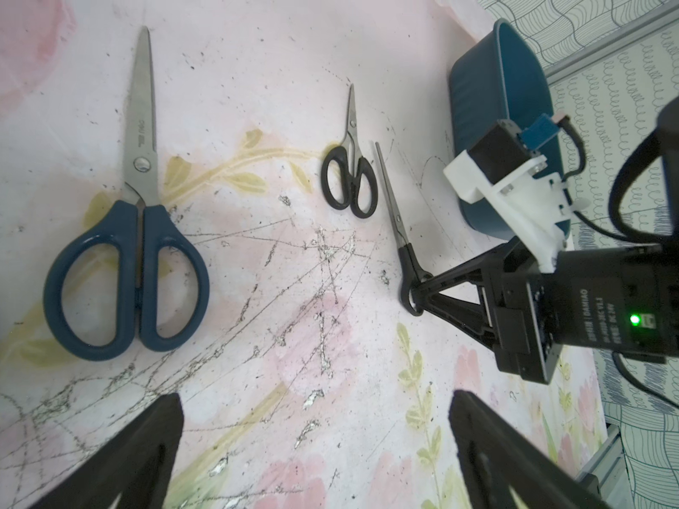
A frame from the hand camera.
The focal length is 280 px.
Estimate the distance that separates the spot at 3,157 and the spot at 85,103. (in meters) Leave out the unit.
0.04
Estimate the distance that separates the spot at 405,155 and the spot at 649,370. (in meters) Leave out the unit.
0.65
Estimate the distance that separates the spot at 305,303 and the spot at 305,92. (in meters) Leave out the unit.
0.16
